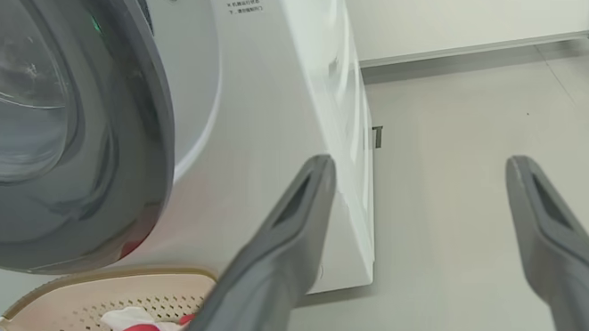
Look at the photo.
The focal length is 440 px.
- Quick one: depth of pixel column 37, row 106 (inches)? A rough figure will do. Leave out the unit.
= 20
- I'd like to know the distance between pixel column 7, row 238 and pixel column 37, row 106. Report lengths in inches. A rough figure will do. Leave out the unit.
= 5
- Is pixel column 577, row 288 farther from the camera than pixel column 462, row 292?
= no
- If you stretched a string from pixel column 257, row 260 straight to pixel column 577, row 288, how long would it be (inches)? A rough figure will do. Leave out the unit.
= 2
- Camera-to-pixel column 578, row 44 range (inches)? A rough figure will do. Leave out the unit.
= 39
- How far back from the lens is pixel column 7, row 238 (inches)? A rough figure will do. Leave out the unit.
= 20
- Is pixel column 166, row 272 more than 28 inches from where the picture was taken?
= no
